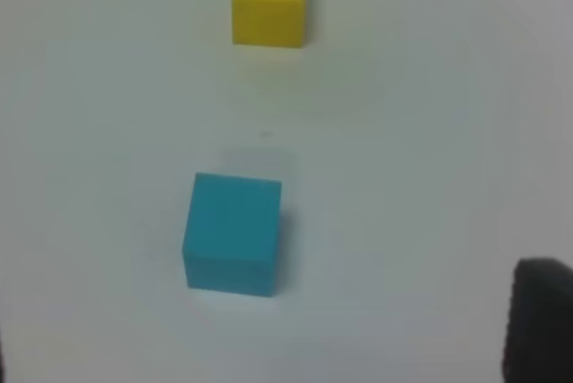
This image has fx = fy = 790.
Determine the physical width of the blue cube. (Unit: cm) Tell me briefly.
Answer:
The span of the blue cube from edge to edge is 4.0cm.
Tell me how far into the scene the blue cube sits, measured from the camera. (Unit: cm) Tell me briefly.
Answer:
Looking through the camera, the blue cube is about 34.1cm away.
